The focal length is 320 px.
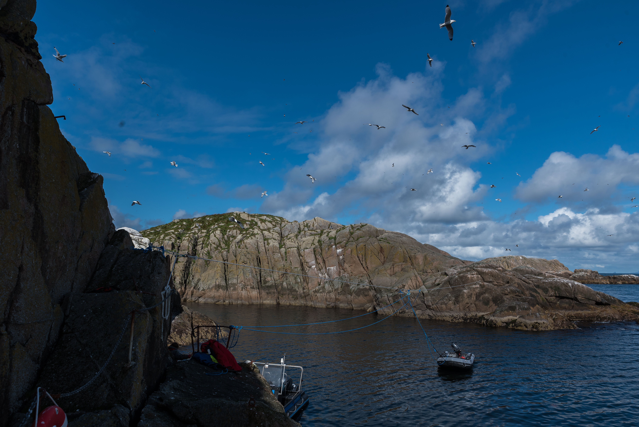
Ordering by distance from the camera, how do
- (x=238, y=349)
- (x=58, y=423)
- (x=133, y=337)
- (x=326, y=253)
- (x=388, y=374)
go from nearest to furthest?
(x=58, y=423) < (x=133, y=337) < (x=388, y=374) < (x=238, y=349) < (x=326, y=253)

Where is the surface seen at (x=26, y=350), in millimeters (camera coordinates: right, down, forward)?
(-8783, 4114, 9594)

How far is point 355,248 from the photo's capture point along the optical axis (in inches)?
2660

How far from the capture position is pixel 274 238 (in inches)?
3108

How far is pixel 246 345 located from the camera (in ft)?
106

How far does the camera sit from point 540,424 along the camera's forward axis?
17234mm

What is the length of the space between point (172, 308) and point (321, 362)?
51.6ft

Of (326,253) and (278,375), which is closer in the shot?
(278,375)

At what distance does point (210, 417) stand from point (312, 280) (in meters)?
58.6

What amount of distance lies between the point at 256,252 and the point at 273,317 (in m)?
26.7

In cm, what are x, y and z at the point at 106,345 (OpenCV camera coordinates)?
(-709, 439, 1067)

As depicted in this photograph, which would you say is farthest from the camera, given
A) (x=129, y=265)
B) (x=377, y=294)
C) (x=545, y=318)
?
(x=377, y=294)

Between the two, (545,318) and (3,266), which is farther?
(545,318)

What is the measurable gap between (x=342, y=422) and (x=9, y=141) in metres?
19.0

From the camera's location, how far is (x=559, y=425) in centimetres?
1708

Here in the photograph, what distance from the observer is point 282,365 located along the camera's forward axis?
20.4m

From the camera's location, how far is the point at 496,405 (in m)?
19.3

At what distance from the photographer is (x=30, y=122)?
10859 mm

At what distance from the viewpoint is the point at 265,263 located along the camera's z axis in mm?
74688

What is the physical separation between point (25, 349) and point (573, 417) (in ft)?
84.0

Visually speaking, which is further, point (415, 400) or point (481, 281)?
point (481, 281)

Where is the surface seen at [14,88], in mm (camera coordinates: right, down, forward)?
(-9876, -4053, 10367)

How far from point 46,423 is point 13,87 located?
10.0 meters
